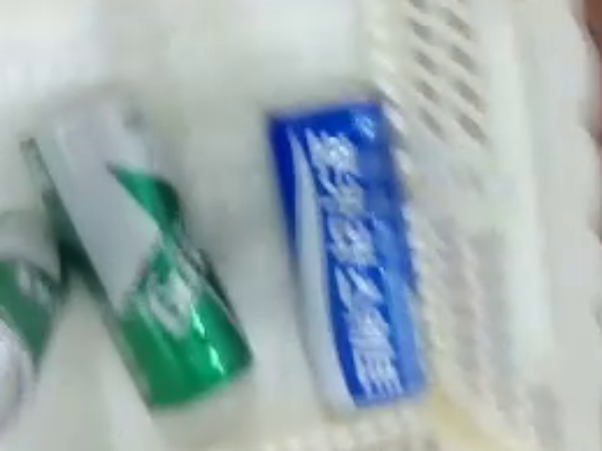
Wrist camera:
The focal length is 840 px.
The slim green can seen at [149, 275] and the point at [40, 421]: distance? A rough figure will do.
11 centimetres

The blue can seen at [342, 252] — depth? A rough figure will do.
34 centimetres

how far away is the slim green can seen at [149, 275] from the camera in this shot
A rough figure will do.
32 centimetres

